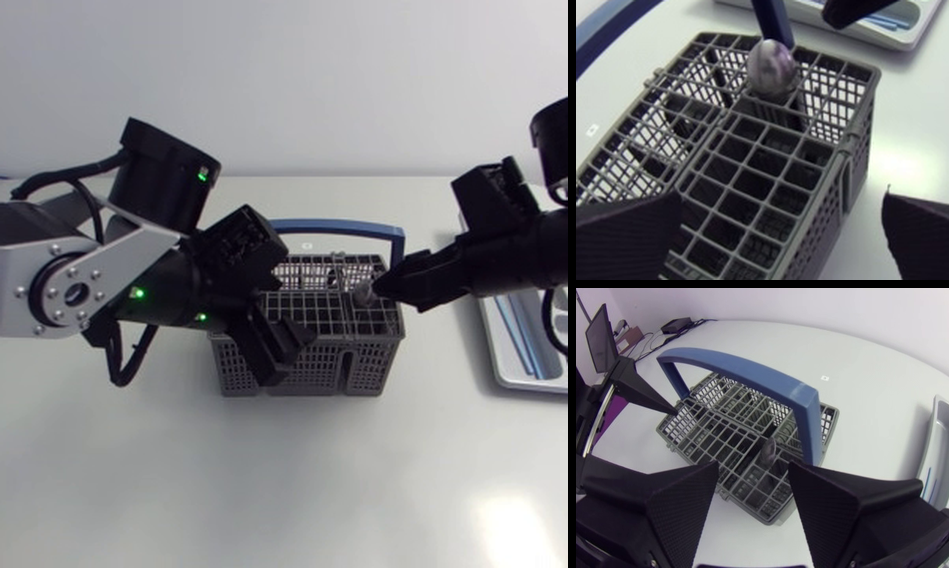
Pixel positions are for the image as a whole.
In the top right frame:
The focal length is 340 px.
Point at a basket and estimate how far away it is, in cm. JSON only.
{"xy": [726, 201], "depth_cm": 17.0}
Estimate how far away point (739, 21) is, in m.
0.479
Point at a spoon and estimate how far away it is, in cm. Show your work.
Position in the image: (772, 65)
Endpoints: (772, 39), (772, 96)
Apparent size = 96 - 39 = 57 px
Physical size ~ 3.3 cm
Distance from the camera = focal length * physical size / apparent size = 340 * 3.3 / 57 = 19.7 cm
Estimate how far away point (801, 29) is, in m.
0.443
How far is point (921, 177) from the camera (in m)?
0.281
